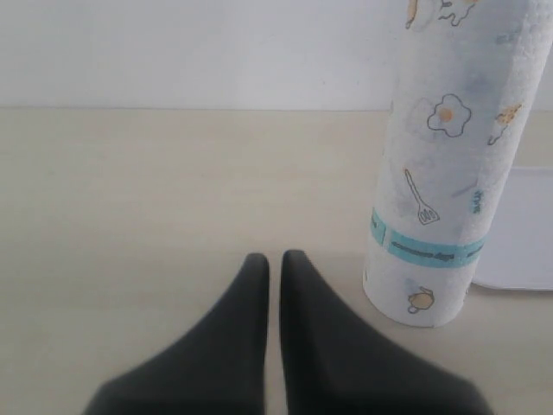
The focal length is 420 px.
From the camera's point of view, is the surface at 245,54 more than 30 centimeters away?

Yes.

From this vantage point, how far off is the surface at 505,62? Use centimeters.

22.4 centimeters, roughly.

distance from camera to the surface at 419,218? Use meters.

Estimated at 0.282 meters.

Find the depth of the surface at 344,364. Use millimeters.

The depth is 63 millimeters.

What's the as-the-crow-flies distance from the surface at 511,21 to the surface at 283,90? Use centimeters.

Roughly 46.9 centimeters.

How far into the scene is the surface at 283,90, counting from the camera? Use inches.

Depth: 26.2 inches.

